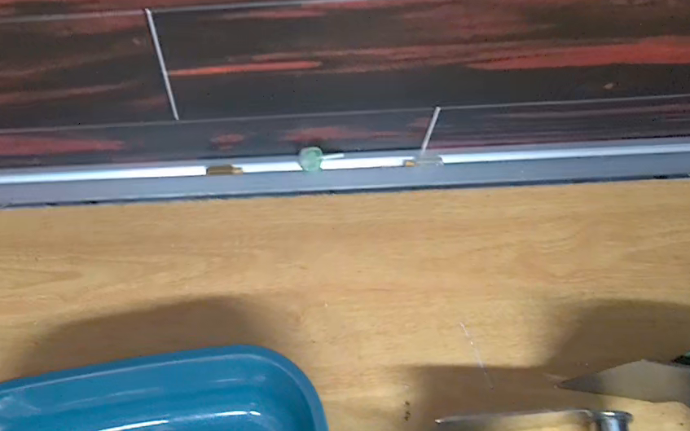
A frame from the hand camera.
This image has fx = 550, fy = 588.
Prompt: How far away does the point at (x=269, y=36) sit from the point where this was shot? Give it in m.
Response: 0.381 m

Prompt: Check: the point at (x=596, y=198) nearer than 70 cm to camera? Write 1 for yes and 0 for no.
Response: 1

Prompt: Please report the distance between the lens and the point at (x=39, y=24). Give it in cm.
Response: 33.6 cm

